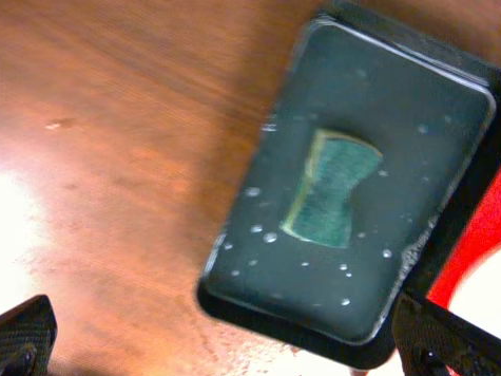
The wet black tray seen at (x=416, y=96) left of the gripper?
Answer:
No.
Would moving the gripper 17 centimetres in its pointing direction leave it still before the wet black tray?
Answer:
Yes.
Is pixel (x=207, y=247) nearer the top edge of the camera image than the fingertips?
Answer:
Yes.
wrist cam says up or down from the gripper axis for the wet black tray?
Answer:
Up.
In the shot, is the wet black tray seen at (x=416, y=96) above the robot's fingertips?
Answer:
Yes.
